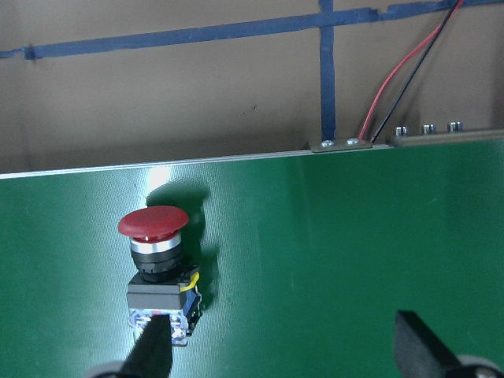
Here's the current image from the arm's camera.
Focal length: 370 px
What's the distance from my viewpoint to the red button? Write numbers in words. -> twenty-one centimetres
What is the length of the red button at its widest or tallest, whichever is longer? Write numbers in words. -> four centimetres
